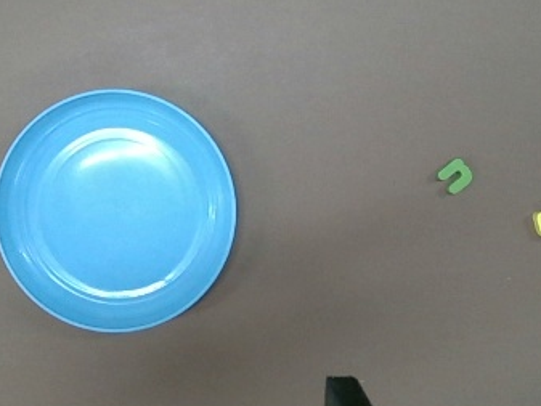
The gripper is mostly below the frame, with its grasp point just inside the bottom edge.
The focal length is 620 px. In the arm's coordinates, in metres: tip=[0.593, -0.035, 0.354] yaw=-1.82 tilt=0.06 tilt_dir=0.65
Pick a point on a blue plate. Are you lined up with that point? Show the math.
Blue plate: pixel (116, 191)
Spot straight below the gripper: (192, 208)
Gap right in the picture ≈ -0.063 m
Gap up in the picture ≈ 0.014 m
Picture right, in the arm's axes = (cos(yaw), sin(yaw)) = (cos(-1.82), sin(-1.82)) = (-0.247, -0.969)
Picture up, in the arm's axes = (-sin(yaw), cos(yaw)) = (0.969, -0.247)
Move = gap right × picture right + gap up × picture up = -0.063 × (-0.247, -0.969) + 0.014 × (0.969, -0.247) = (0.029, 0.058) m
Goal = tip + move = (0.593, -0.035) + (0.029, 0.058) = (0.622, 0.023) m
Distance to move = √(0.029² + 0.058²) = 0.065 m
Lined up (within 0.02 m)? 0.065 ≥ 0.02, so no
